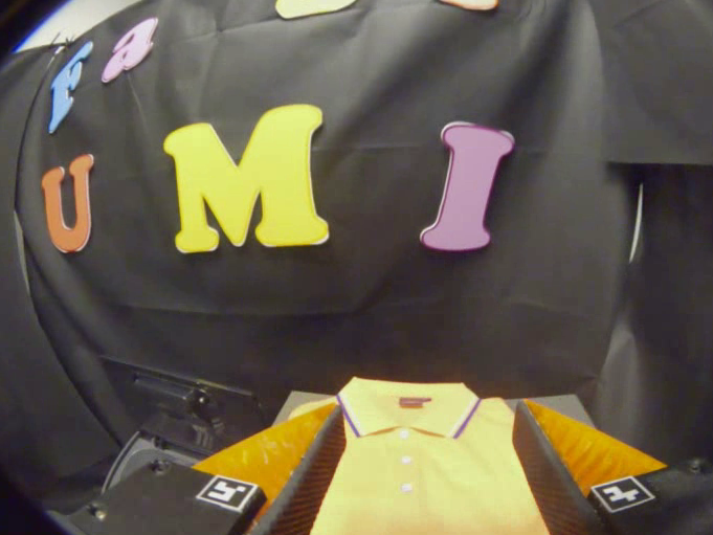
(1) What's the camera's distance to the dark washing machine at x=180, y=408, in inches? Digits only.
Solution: 16.8
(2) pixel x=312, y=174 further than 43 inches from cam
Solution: No.
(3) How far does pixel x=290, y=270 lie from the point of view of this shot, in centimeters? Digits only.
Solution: 65.9
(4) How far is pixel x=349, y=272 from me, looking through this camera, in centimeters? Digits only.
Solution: 64.2
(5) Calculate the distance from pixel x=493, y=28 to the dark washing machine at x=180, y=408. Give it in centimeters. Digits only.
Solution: 94.6
